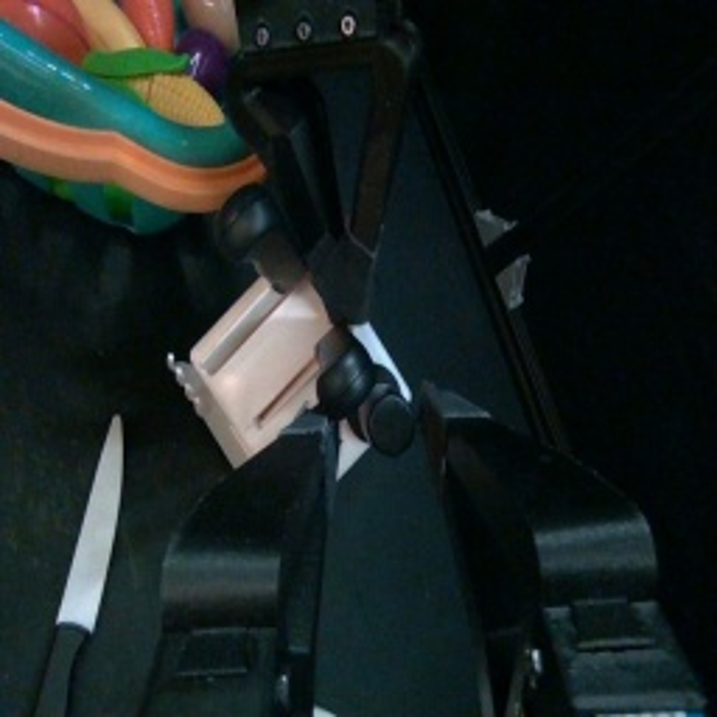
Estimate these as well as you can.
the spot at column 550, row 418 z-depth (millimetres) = 388
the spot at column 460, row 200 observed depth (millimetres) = 411
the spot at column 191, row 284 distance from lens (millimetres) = 297
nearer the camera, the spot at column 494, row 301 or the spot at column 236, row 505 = spot at column 236, row 505
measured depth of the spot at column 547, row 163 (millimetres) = 358
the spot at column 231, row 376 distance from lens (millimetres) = 173
